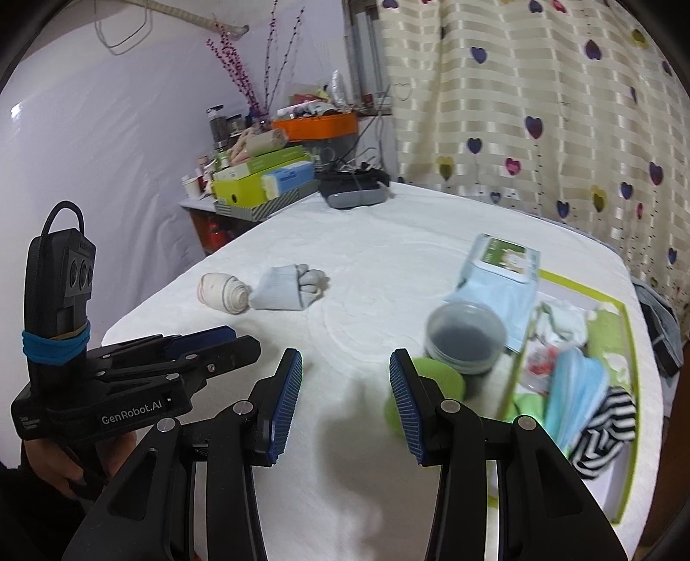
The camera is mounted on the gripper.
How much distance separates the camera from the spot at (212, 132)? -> 957 mm from the camera.
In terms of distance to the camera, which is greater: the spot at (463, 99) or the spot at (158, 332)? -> The spot at (463, 99) is the farther one.
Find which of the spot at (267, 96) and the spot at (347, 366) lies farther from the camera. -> The more distant is the spot at (267, 96).
